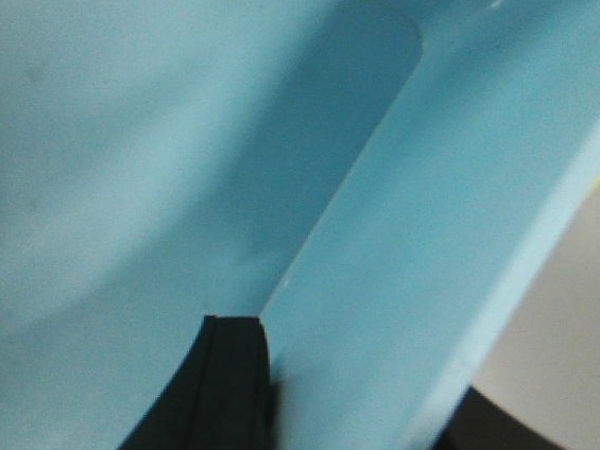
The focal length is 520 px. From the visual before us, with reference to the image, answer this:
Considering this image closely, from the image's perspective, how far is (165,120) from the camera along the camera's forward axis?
0.538ft

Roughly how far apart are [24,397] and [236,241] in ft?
0.258

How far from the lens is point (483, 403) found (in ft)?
0.247

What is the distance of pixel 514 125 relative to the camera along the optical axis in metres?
0.094

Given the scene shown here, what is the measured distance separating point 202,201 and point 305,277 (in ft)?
0.139

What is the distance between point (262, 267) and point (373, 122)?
0.200 feet

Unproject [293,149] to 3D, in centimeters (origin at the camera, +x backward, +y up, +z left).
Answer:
(-17.5, 2.5, 0.2)

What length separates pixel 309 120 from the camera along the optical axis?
0.175 meters

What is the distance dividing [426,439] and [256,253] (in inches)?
4.42

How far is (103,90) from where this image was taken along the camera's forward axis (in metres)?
0.161

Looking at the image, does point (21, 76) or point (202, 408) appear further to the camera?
point (21, 76)

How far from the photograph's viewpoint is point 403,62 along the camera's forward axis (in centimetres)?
17.7

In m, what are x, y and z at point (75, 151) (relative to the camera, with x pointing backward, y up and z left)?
(-0.161, 0.023, 0.069)

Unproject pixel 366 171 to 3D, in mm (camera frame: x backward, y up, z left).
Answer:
(-161, 17, -20)

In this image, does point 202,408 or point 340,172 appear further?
point 340,172

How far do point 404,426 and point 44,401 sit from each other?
137 mm

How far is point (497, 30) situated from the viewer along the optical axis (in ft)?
0.451

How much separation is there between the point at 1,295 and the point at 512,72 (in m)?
0.152

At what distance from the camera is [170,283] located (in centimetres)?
16.6

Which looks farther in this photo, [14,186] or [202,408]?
[14,186]

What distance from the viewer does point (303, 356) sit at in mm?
109
